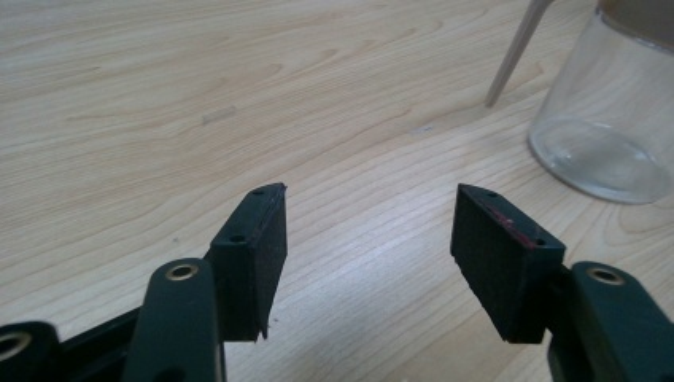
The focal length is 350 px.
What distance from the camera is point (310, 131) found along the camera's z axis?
0.209 m

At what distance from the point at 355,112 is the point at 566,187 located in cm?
12.9

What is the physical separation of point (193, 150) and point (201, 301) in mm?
154

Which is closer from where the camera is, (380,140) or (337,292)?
(337,292)

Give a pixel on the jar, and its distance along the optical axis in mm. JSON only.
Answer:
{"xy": [608, 120], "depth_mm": 158}

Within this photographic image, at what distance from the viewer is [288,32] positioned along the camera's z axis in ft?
0.972

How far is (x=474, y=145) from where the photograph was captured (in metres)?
0.206

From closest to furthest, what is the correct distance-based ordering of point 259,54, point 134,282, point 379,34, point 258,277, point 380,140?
point 258,277 < point 134,282 < point 380,140 < point 259,54 < point 379,34

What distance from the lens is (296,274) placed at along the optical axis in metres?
0.146

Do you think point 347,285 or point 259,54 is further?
point 259,54

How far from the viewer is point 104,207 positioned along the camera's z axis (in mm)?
165

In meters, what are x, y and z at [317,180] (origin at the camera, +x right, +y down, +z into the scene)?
(-0.011, -0.006, 0.182)

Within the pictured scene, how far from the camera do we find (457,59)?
0.905 feet

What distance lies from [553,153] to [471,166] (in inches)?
1.69

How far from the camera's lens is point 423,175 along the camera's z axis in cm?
18.7

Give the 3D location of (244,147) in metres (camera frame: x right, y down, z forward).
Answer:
(-0.053, -0.025, 0.198)

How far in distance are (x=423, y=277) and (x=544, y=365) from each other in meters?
0.052

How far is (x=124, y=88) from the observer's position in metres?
0.232
